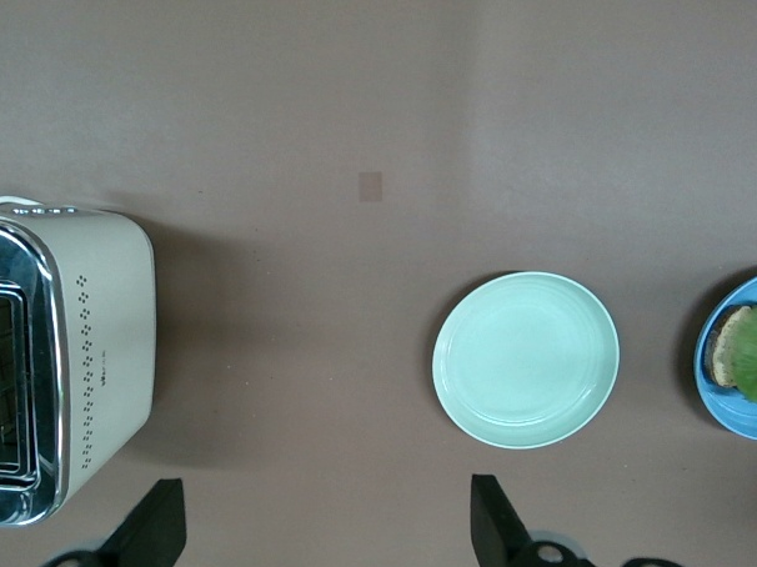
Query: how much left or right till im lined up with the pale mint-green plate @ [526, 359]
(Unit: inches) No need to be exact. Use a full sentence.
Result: To be in line with the pale mint-green plate @ [526, 359], the fingertips should slide 8 in to the right.
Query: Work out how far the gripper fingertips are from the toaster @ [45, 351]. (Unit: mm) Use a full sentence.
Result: The gap between the jaw tips and the toaster @ [45, 351] is about 291 mm.
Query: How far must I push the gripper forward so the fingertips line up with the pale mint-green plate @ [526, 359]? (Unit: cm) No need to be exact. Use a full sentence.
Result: For the fingertips to be even with the pale mint-green plate @ [526, 359], the arm must advance 37 cm.
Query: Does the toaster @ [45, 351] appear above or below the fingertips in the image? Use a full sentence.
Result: In the image, the toaster @ [45, 351] is above the fingertips.
